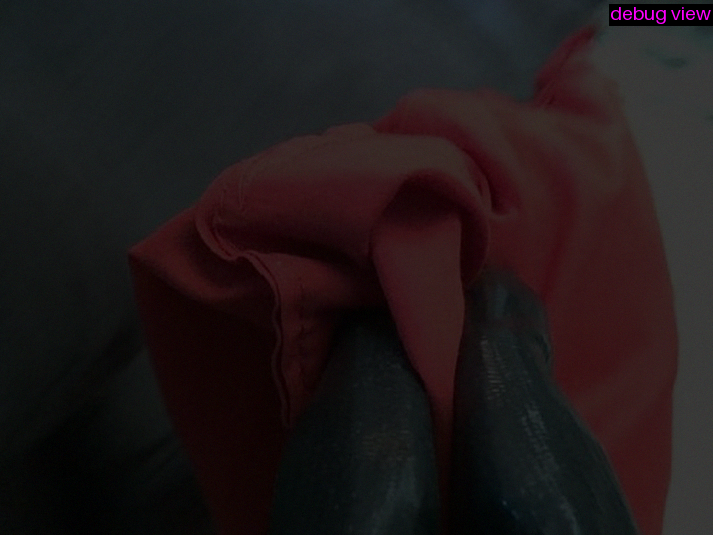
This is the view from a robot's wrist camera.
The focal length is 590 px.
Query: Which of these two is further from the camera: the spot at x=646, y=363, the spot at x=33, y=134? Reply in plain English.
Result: That would be the spot at x=33, y=134.
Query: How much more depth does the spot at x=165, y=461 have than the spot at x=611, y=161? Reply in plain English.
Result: My estimate is 82 mm.
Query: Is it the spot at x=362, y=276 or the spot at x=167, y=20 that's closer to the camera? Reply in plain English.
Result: The spot at x=362, y=276 is closest.
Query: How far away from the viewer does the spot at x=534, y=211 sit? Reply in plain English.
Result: Around 107 mm.
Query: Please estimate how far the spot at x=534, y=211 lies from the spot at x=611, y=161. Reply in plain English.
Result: Approximately 35 mm.
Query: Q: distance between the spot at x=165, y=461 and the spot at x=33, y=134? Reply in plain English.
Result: 128 mm or so.
